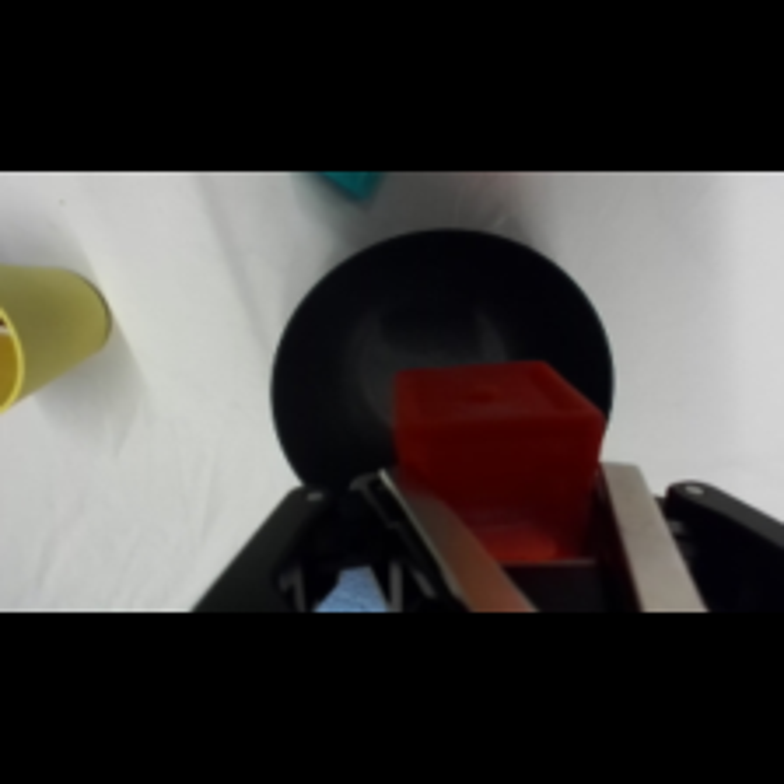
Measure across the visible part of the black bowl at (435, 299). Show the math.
Actual span ≈ 15.9 cm
Opposite edges: (273, 390), (590, 301)
Span in the image = √((590 - 273)² + (390 - 301)²) = 329 px
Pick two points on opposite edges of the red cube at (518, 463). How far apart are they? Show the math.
Actual span ≈ 4.9 cm
Opposite edges: (400, 463), (596, 463)
Span in the image = 596 - 400 = 196 px
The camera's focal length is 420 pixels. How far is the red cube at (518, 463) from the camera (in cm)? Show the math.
Depth = focal length × actual span / span in the image = 420 × 4.9 / 196 = 10.5 cm
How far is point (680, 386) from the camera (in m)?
0.268
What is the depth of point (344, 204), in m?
0.241
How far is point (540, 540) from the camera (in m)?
0.113
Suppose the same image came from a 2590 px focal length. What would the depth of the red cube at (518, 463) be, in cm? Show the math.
Depth = focal length × actual span / span in the image = 2590 × 4.9 / 196 = 64.8 cm
